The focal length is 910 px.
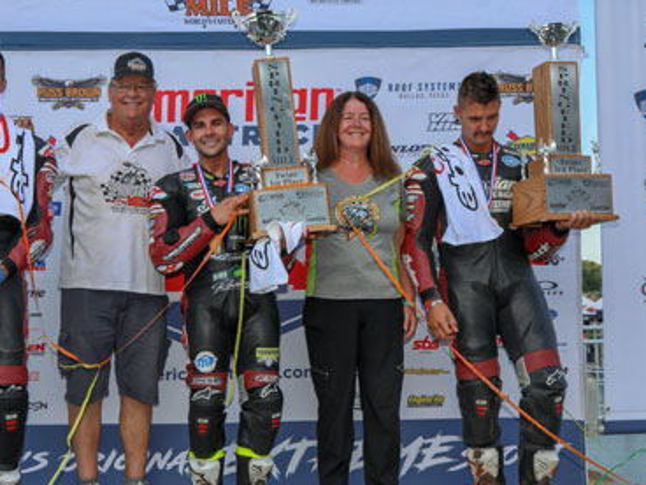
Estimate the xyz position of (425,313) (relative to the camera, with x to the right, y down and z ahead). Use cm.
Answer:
(43, 30, 389)

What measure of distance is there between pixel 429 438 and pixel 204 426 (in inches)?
63.1

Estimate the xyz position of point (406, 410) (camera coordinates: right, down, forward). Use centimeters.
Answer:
(44, 89, 490)

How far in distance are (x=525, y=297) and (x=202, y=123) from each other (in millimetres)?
1561

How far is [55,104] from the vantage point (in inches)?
185

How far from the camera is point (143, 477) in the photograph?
4138 millimetres

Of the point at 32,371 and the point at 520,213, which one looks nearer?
the point at 520,213

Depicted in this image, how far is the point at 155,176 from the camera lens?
4.21m

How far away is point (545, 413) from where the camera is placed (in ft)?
12.9

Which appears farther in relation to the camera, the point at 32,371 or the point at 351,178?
the point at 32,371

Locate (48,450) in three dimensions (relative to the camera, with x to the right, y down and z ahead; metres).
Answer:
(-1.43, 1.09, 4.65)

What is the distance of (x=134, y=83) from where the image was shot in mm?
4080

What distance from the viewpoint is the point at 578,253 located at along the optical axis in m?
4.99

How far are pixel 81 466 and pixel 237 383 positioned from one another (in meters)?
0.91

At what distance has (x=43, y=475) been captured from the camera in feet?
15.2

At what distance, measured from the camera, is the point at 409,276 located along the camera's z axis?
3.93 meters

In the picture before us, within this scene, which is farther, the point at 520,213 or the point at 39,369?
the point at 39,369

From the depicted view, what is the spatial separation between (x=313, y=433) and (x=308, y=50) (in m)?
2.04

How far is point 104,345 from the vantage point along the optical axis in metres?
4.07

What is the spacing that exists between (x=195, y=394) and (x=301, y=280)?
1229 mm

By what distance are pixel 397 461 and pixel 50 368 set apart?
1.91m
